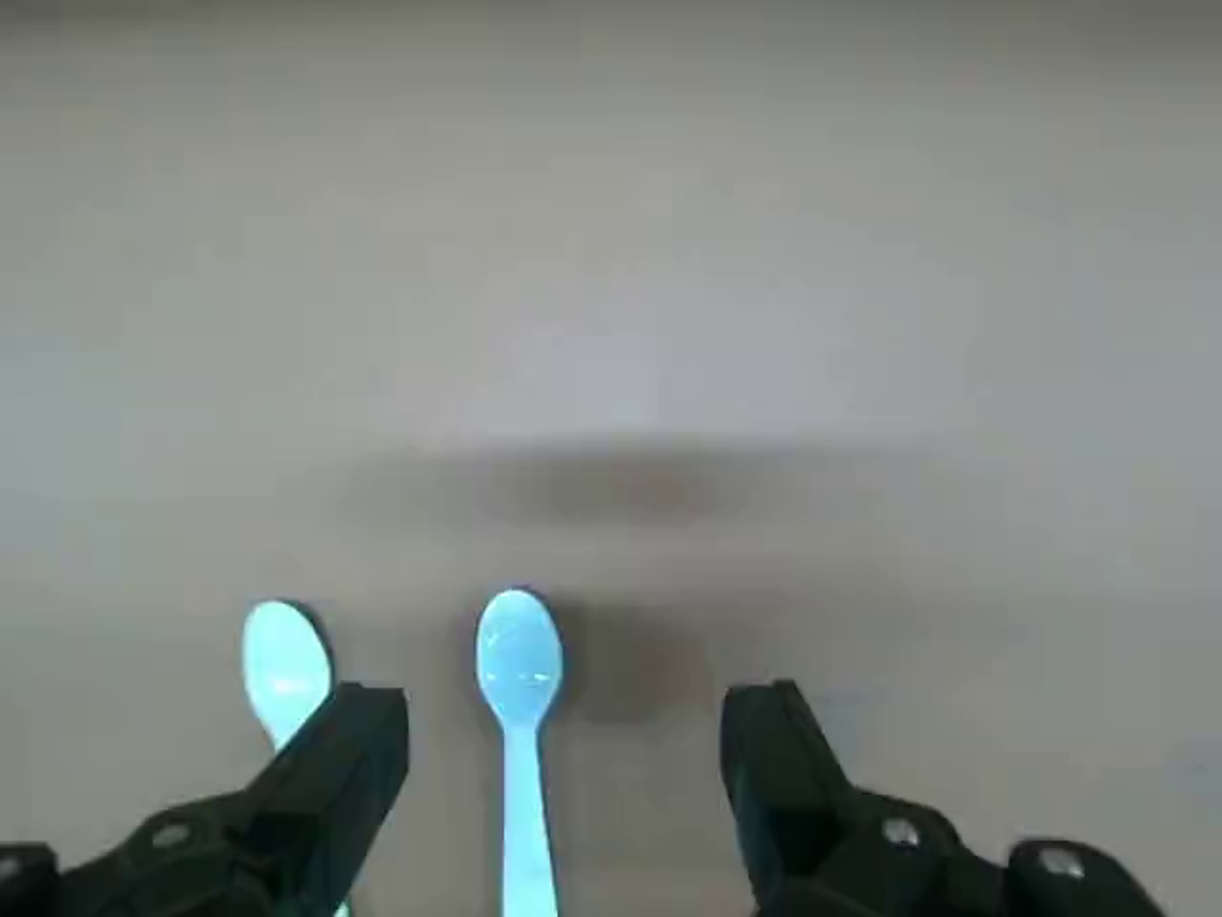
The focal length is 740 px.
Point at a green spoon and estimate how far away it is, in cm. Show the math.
Location: (283, 660)
Edge pixels: (245, 688), (329, 646)
Size in pixels = √((329 - 245)² + (688 - 646)²) = 94 px
Physical size ≈ 3.7 cm
Depth = focal length · physical size / size in pixels = 740 · 3.7 / 94 = 29.1 cm
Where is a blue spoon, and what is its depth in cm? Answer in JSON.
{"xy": [516, 663], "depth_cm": 28.4}
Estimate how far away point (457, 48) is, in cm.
27.5
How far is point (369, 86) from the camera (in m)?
0.276
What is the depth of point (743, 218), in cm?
27.7
